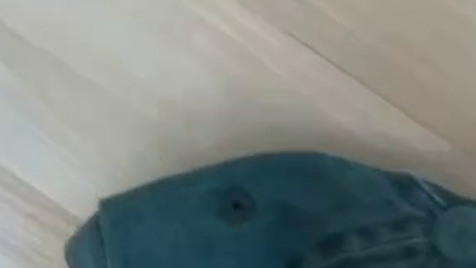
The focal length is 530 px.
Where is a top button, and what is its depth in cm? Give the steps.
Pixel: (463, 241)
Endpoints: (464, 207), (464, 263)
Span in pixels = 263 - 207 = 56 px
Actual span ≈ 1.5 cm
Distance = focal length · actual span / span in pixels = 530 · 1.5 / 56 = 14.2 cm
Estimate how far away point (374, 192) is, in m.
0.146
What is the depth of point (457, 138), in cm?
15.2
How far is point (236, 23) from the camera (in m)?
0.156
